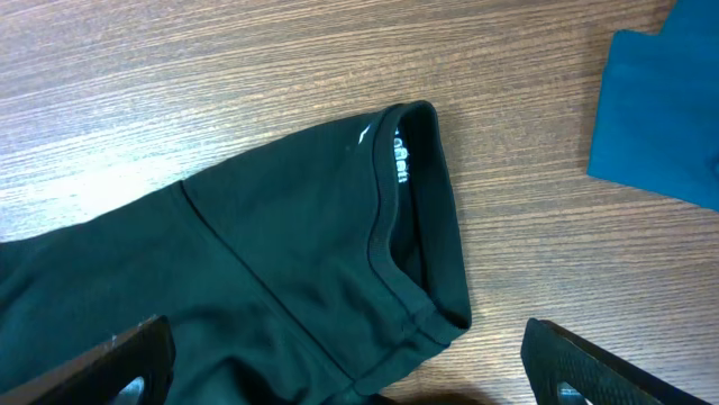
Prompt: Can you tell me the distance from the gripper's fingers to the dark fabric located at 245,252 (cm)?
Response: 14.8 centimetres

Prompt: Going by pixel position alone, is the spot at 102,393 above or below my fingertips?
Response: below

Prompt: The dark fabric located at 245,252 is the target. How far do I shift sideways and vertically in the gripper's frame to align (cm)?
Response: 6.9 centimetres left / 5.1 centimetres down

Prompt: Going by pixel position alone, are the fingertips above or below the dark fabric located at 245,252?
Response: below

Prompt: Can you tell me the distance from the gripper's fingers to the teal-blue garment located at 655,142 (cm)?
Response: 19.8 centimetres

